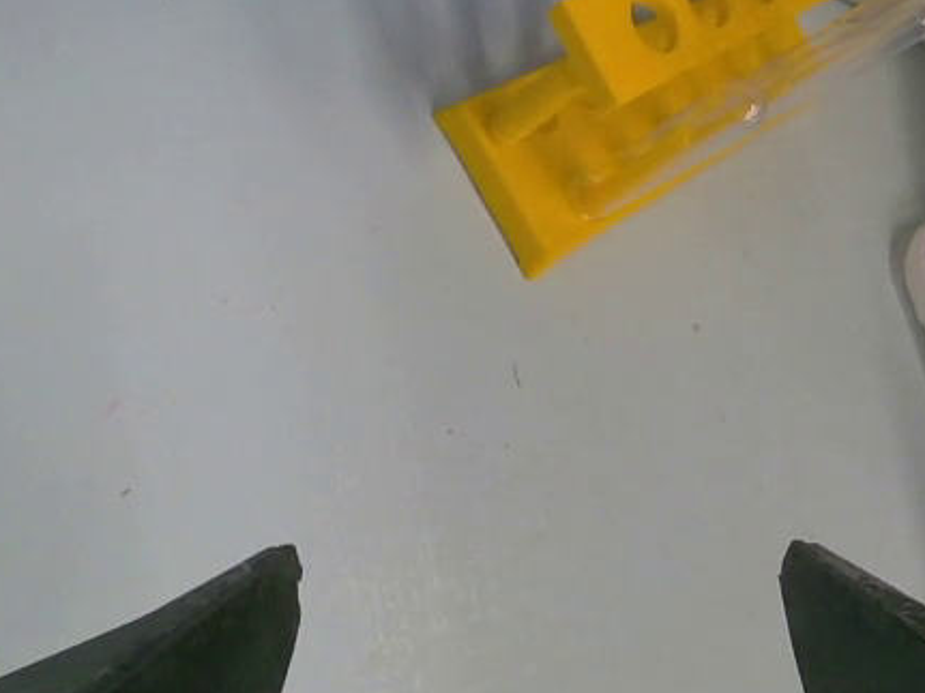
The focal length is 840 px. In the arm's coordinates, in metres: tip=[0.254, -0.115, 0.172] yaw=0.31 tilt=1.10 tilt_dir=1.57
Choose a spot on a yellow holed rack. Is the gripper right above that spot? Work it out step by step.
Yellow holed rack: pixel (591, 136)
Going straight down, the gripper lands at: (290, 520)
Error right in the picture ≈ 0.121 m
Error up in the picture ≈ 0.166 m
Picture right, in the arm's axes = (cos(yaw), sin(yaw)) = (cos(0.31), sin(0.31)) = (0.952, 0.305)
Picture up, in the arm's axes = (-sin(yaw), cos(yaw)) = (-0.305, 0.952)
Move = error right × picture right + error up × picture up = 0.121 × (0.952, 0.305) + 0.166 × (-0.305, 0.952) = (0.065, 0.195) m
New position = tip + move = (0.254, -0.115) + (0.065, 0.195) = (0.319, 0.080) m
Distance to move = √(0.065² + 0.195²) = 0.206 m
Lined up (within 0.02 m)? 0.206 ≥ 0.02, so no
